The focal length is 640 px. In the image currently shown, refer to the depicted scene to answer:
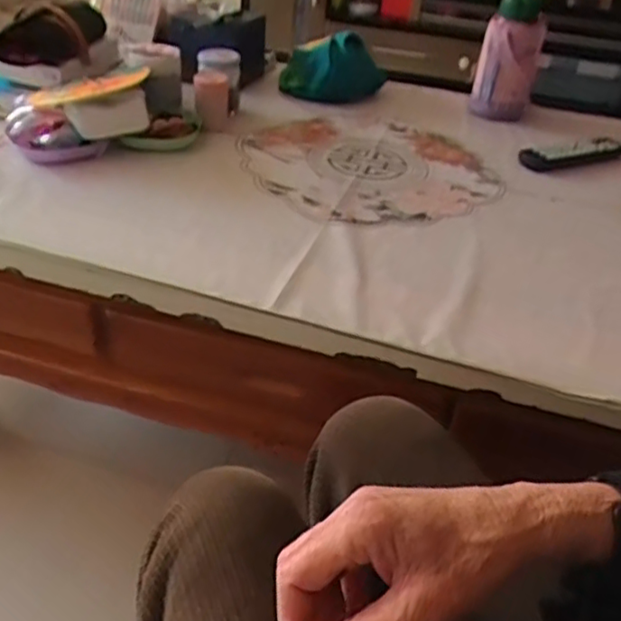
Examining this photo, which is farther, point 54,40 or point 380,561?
point 54,40

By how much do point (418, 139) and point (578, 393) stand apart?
63.2 cm

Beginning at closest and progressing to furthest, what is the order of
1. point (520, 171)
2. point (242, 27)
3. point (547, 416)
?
point (547, 416)
point (520, 171)
point (242, 27)

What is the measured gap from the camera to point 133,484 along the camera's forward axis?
3.274 feet

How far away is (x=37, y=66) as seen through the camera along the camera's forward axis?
101.2 cm

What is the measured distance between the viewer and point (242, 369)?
2.391ft

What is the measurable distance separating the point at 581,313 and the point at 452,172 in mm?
354

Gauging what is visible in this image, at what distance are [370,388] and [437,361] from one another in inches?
3.71

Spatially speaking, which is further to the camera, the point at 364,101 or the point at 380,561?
the point at 364,101

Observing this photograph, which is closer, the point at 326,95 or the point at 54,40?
the point at 54,40

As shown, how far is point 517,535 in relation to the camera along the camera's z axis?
29.8 cm

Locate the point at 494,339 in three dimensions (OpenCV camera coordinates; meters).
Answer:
(0.175, 0.028, 0.612)

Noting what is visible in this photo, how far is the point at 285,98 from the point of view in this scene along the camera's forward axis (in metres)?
1.218

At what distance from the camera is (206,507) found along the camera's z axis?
0.411 metres

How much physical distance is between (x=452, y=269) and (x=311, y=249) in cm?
16.1

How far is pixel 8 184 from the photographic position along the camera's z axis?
809 millimetres

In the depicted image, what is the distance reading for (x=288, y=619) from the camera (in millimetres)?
303

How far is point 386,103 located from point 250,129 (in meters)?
0.326

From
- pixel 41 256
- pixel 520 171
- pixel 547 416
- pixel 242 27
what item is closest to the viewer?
pixel 547 416

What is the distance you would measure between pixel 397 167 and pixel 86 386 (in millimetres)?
551

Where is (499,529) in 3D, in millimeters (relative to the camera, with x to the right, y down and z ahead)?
(88, 102, 299)

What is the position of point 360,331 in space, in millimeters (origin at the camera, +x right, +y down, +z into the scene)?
(48, 21, 621)

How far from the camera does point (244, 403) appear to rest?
762 mm
